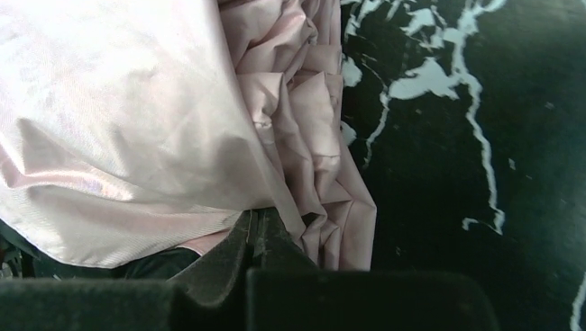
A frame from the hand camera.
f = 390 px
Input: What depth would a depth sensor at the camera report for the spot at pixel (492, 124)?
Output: ~10.7 centimeters
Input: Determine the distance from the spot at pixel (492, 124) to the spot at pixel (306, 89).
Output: ~5.1 centimeters
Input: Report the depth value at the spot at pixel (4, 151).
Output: ~11.0 centimeters
